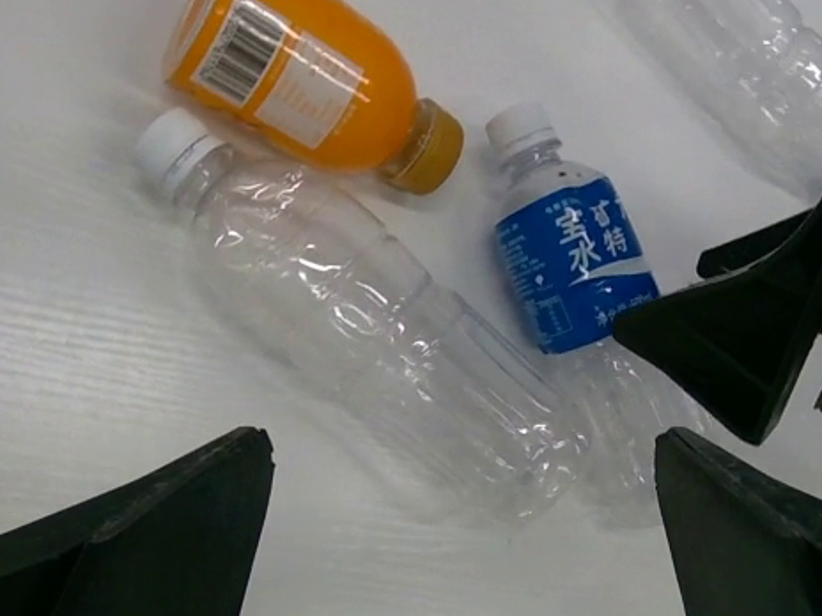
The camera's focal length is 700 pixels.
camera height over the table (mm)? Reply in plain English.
The camera is 298 millimeters above the table.

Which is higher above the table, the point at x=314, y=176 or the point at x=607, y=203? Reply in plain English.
Of the point at x=314, y=176 and the point at x=607, y=203, the point at x=607, y=203 is higher.

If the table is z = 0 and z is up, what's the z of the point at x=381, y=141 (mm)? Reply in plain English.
Measured up from the table, the point at x=381, y=141 is at 46 millimeters.

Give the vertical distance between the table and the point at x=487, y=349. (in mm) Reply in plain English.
Measured up from the table, the point at x=487, y=349 is at 29 millimeters.

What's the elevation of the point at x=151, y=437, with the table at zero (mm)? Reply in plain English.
Relative to the table, the height of the point at x=151, y=437 is 0 millimeters.

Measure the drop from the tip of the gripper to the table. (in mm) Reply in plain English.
The fingertips are 163 millimeters off the table.

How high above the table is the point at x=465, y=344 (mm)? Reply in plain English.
Measured up from the table, the point at x=465, y=344 is at 30 millimeters.

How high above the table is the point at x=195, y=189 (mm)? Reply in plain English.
Measured up from the table, the point at x=195, y=189 is at 31 millimeters.

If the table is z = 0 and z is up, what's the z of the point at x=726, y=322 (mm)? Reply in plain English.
Measured up from the table, the point at x=726, y=322 is at 123 millimeters.

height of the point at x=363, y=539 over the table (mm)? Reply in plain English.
The point at x=363, y=539 is 0 millimeters above the table.

